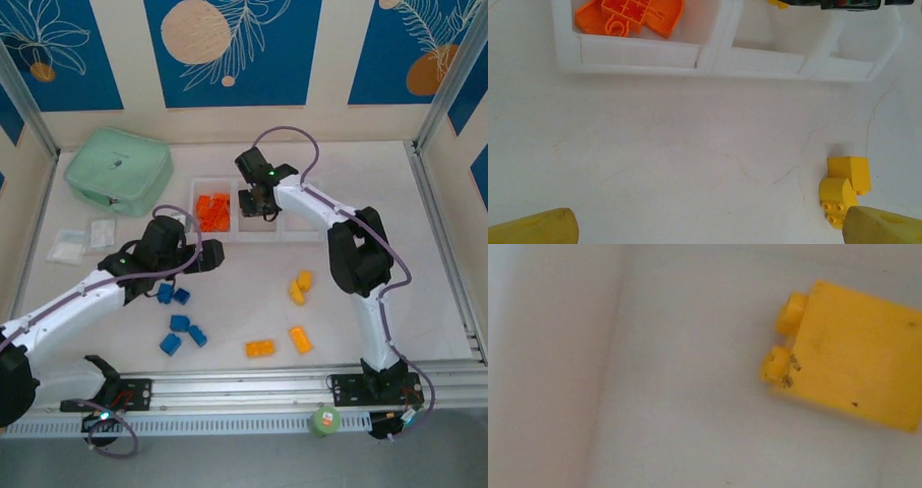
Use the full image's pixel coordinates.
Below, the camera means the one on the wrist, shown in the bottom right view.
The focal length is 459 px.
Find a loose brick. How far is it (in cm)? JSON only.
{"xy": [861, 359], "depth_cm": 13.0}
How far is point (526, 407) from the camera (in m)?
0.101
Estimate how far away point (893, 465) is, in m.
0.150
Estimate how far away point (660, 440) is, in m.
0.158
